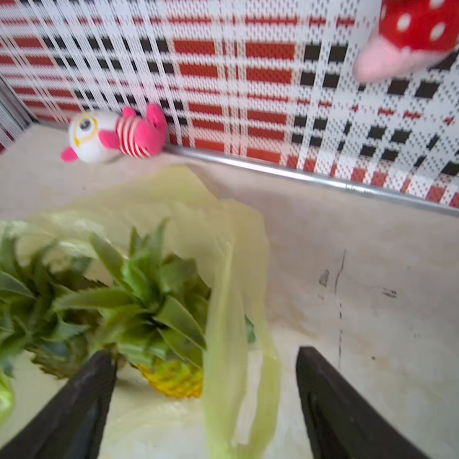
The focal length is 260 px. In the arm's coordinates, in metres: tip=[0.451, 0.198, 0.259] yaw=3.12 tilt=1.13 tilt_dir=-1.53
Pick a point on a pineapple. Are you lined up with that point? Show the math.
Pineapple: pixel (153, 306)
Where the gripper would land, going straight down: (232, 418)
Gap right in the picture ≈ -0.040 m
Gap up in the picture ≈ 0.047 m
Picture right, in the arm's axes = (cos(yaw), sin(yaw)) = (cos(3.12), sin(3.12)) = (-1.000, 0.022)
Picture up, in the arm's axes = (-sin(yaw), cos(yaw)) = (-0.022, -1.000)
Move = gap right * picture right + gap up * picture up = -0.040 * (-1.000, 0.022) + 0.047 * (-0.022, -1.000) = (0.039, -0.048) m
Target = tip + move = (0.451, 0.198) + (0.039, -0.048) = (0.490, 0.150) m
Length of the move = sqrt(0.039^2 + (-0.048)^2) = 0.062 m
Lined up (within 0.02 m)? 0.062 >= 0.02, so no
